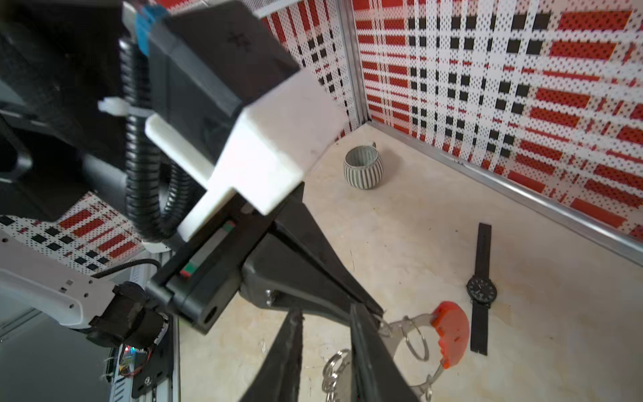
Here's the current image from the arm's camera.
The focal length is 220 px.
required lateral move for the black wristwatch at (481, 288):
right
fingertips to the black wristwatch at (481, 288) along approach axis:
20.5 centimeters
